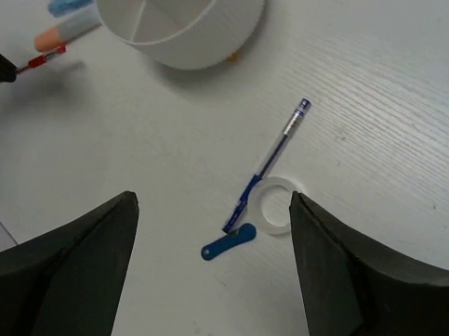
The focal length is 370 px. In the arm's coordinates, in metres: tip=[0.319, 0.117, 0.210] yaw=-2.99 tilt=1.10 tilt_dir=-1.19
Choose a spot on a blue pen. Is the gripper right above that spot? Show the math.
Blue pen: pixel (299, 113)
Spot straight below the gripper: (313, 212)
Offset right in the picture ≈ -0.008 m
Offset up in the picture ≈ 0.091 m
Picture right, in the arm's axes = (cos(yaw), sin(yaw)) = (cos(-2.99), sin(-2.99)) = (-0.989, -0.151)
Picture up, in the arm's axes = (-sin(yaw), cos(yaw)) = (0.151, -0.989)
Move = offset right × picture right + offset up × picture up = -0.008 × (-0.989, -0.151) + 0.091 × (0.151, -0.989) = (0.022, -0.089) m
Goal = tip + move = (0.319, 0.117) + (0.022, -0.089) = (0.341, 0.028) m
Length of the move = √(0.022² + (-0.089)²) = 0.092 m
Lined up (within 0.02 m)? 0.092 ≥ 0.02, so no
